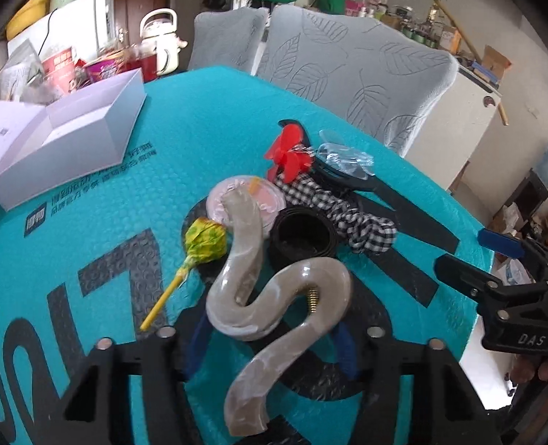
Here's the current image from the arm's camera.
Query: whats closer to the camera the lollipop located at (201, 247) or the table mat located at (89, 218)
Result: lollipop
Query: Depth reading at the big wavy hair clip located at (270, 304)? Report lengths in millimetres. Roughly is fine. Number only.
Result: 88
Query: I want to know how far the checked scrunchie located at (346, 212) is from the camera. Report lengths in millimetres. Roughly is fine. Number only.
Result: 137
Query: Compute the depth of the surface at (260, 53) in camera coordinates. Report lengths in millimetres. Roughly is fine. Number only.
Result: 558
